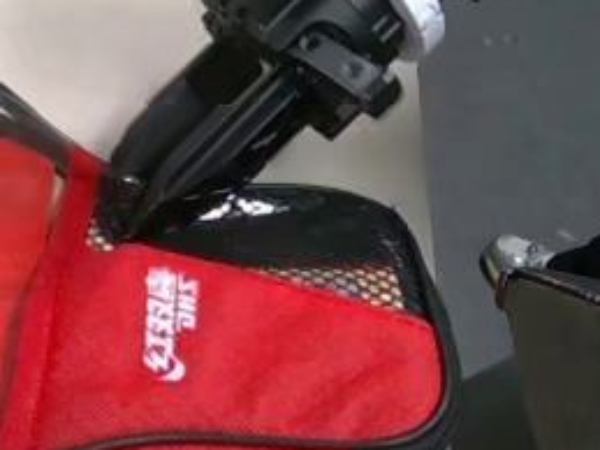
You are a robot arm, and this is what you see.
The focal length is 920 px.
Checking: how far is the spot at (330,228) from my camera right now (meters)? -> 0.279 meters
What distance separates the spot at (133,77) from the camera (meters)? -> 0.347 meters
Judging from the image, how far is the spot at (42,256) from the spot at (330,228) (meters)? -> 0.086 meters
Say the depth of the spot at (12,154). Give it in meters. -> 0.282 meters
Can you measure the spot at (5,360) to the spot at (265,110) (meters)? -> 0.103 meters
